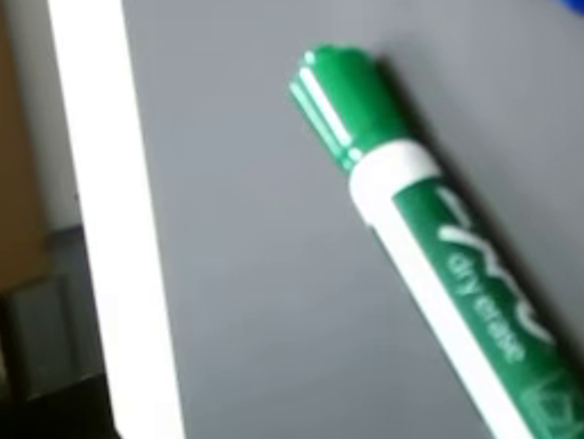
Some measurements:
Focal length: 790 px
> From where this photo was taken, how far away is pixel 423,94?
15.1cm
> For this image, is pixel 528,324 less than 7cm away from the camera? Return a boolean.
false
> checking depth order, pixel 296,30 or pixel 448,342 nearer the camera?
pixel 448,342
> Q: distance between pixel 221,299 and pixel 528,324?
17.2cm
> In this image, is pixel 160,42 over 40cm away from the camera? Return a boolean.
false
